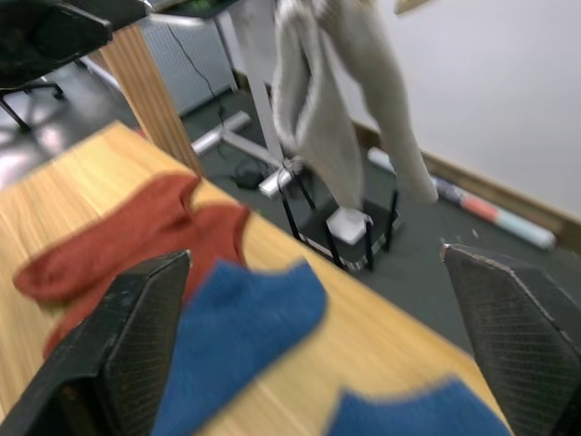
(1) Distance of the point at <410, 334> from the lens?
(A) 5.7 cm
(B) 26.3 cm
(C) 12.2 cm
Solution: B
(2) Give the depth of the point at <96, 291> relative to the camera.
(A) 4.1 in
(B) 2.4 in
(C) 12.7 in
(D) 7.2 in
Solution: C
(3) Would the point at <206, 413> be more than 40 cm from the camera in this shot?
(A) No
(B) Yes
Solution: A
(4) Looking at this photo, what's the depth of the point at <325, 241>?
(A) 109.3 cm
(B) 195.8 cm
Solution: A
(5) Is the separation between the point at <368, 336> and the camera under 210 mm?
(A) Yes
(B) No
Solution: B
